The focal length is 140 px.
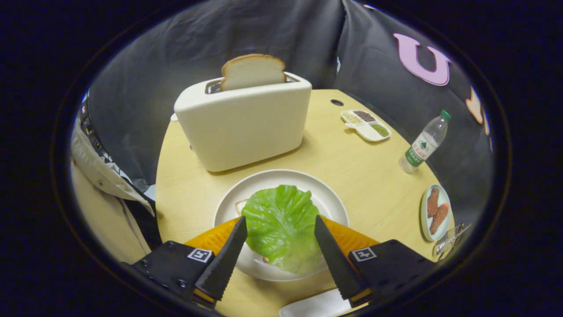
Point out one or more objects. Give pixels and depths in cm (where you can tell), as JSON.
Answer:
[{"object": "green lettuce leaf", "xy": [281, 224]}, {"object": "round wooden table", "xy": [373, 175], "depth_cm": 29.0}, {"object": "cream toaster", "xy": [246, 123], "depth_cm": 18.9}, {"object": "white plate", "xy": [328, 196], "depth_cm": 22.3}, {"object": "water bottle", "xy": [424, 143]}]

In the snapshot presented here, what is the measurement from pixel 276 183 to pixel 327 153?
0.505 feet

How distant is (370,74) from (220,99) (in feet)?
2.275

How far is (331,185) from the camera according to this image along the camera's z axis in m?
0.272

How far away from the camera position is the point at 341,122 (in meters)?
0.406

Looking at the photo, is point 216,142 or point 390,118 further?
point 390,118

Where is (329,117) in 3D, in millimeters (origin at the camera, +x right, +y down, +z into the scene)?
(140, -170, 418)

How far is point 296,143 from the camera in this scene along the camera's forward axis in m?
0.291

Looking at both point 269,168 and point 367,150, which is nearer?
point 269,168

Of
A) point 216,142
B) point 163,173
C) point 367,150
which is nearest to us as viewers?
point 216,142

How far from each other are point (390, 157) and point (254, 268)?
433mm

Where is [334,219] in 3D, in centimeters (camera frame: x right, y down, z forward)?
(7.9, 10.3, 21.0)

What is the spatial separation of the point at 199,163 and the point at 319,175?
25.7 centimetres

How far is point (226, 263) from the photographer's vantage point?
0.226ft

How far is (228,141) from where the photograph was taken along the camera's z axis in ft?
0.672

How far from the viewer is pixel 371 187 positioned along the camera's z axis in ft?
0.892

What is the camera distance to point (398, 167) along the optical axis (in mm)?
309

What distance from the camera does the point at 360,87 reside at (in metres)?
0.545
